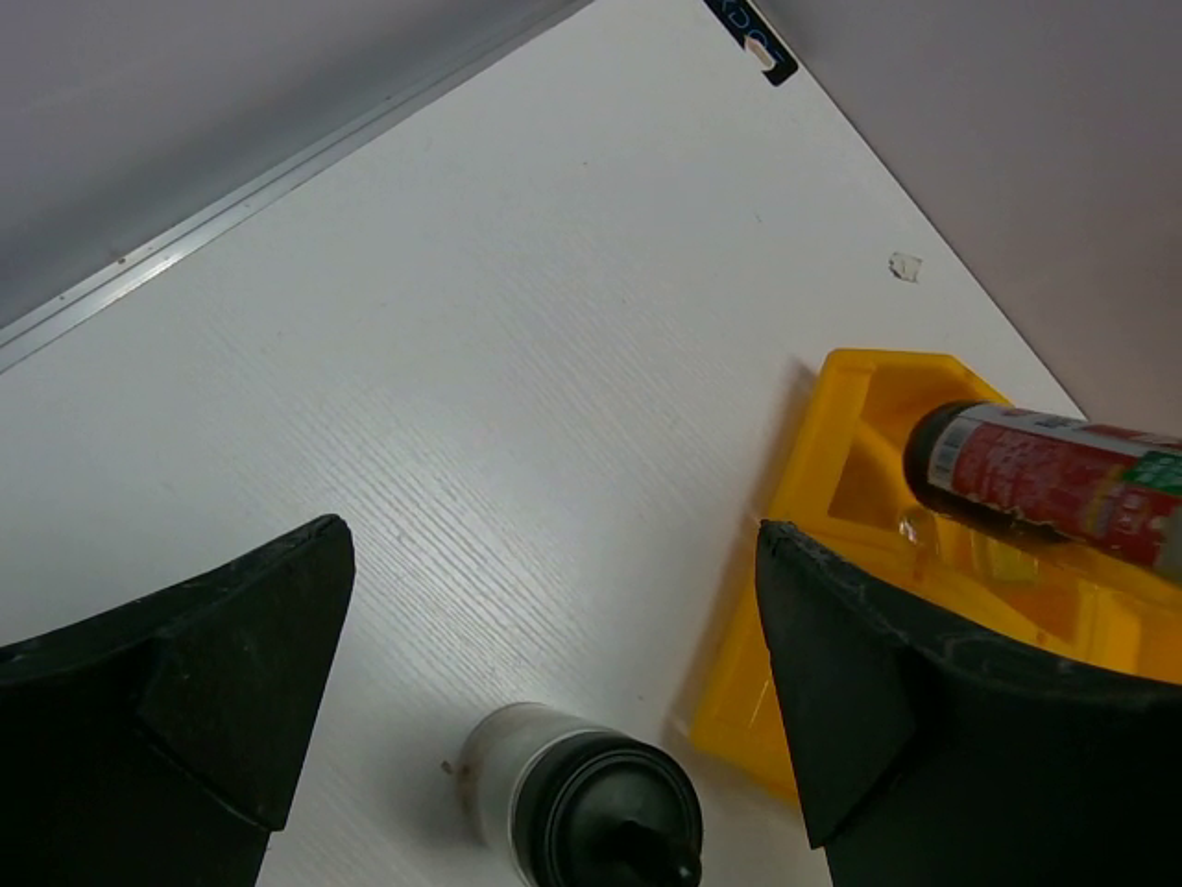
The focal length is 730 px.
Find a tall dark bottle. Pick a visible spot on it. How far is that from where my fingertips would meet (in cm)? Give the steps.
Where the fingertips would meet: at (551, 532), depth: about 14.9 cm
Tall dark bottle: at (1037, 472), depth: about 29.4 cm
Forward = object depth - fingertip depth = 29.4 - 14.9 = 14.5 cm
Right of the fingertips: about 19.4 cm
Down from the fingertips: about -0.8 cm
Total distance = sqrt(forward^2 + right^2 + down^2) = sqrt(14.5^2 + 19.4^2 + (-0.8)^2) = 24.2 cm
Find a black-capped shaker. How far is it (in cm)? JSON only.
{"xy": [582, 814], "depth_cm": 23.3}
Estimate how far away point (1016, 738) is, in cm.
6.0
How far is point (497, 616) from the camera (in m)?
0.348
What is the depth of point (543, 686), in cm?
34.9
